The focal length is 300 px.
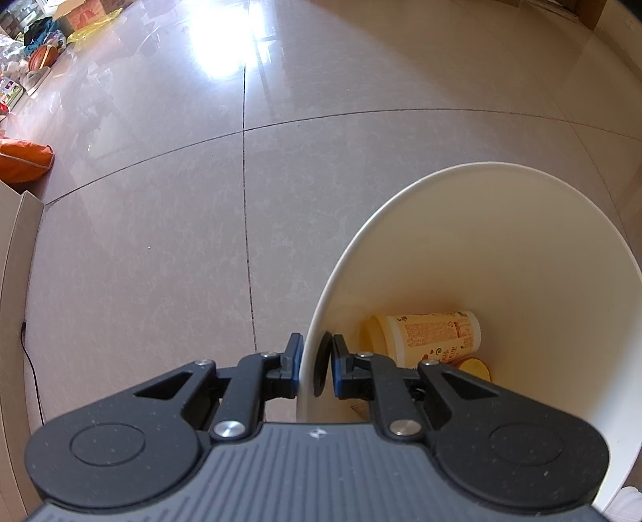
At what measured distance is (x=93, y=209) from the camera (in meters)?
0.47

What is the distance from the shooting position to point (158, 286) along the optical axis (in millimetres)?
407

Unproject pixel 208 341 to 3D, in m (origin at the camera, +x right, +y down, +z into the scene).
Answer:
(-0.149, 0.095, 0.379)

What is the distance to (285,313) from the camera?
0.39 m

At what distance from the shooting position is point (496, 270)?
211 millimetres

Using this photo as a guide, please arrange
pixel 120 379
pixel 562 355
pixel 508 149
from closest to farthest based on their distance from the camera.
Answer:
1. pixel 562 355
2. pixel 120 379
3. pixel 508 149

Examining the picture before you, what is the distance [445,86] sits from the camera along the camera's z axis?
0.51 m

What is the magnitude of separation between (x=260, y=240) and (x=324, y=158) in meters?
0.17

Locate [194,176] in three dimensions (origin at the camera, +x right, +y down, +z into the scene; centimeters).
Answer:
(-21.2, -16.1, 46.5)

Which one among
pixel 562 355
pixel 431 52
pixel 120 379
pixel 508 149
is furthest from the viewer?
pixel 431 52

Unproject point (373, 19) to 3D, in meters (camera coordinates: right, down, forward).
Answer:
(0.158, -0.722, 0.624)

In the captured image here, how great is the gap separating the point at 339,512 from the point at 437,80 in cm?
71.2

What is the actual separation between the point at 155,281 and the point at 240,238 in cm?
15.0

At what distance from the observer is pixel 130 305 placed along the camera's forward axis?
0.40 metres

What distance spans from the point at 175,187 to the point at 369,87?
16.50 inches

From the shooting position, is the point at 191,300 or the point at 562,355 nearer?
the point at 562,355

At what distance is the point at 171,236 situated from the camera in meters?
0.43

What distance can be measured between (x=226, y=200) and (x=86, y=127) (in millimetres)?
577

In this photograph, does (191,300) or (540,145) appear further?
(540,145)

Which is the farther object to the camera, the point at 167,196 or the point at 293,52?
the point at 293,52

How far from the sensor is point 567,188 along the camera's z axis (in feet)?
0.41

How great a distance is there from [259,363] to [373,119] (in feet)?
1.67

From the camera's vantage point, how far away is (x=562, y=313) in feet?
0.59
